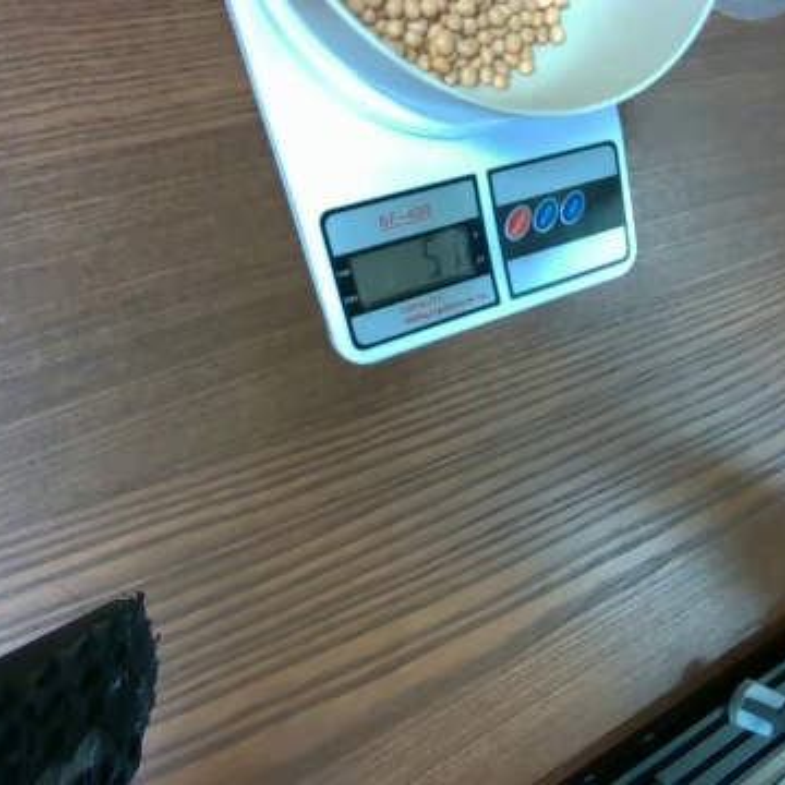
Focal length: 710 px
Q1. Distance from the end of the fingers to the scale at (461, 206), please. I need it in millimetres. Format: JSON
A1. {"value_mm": 223}

